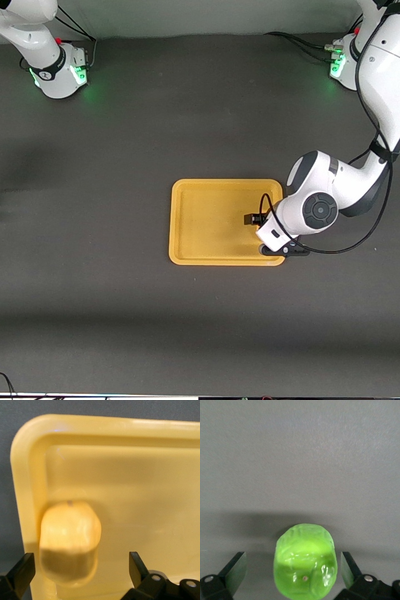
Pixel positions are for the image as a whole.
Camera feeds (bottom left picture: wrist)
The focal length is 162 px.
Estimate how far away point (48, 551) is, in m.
0.157
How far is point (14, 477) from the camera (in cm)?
14.1
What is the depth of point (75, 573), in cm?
16.0
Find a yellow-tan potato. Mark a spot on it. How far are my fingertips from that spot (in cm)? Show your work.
Where the fingertips would meet: pixel (82, 562), depth ≈ 16.4 cm
Yellow-tan potato: pixel (69, 539), depth ≈ 15.3 cm
Forward = object depth - fingertip depth = 15.3 - 16.4 = -1.1 cm
Right of the fingertips ≈ -1.1 cm
Down from the fingertips ≈ -2.6 cm
Straight-line distance = √(forward² + right² + down²) = √((-1.1)² + (-1.1)² + (-2.6)²) = 3.0 cm
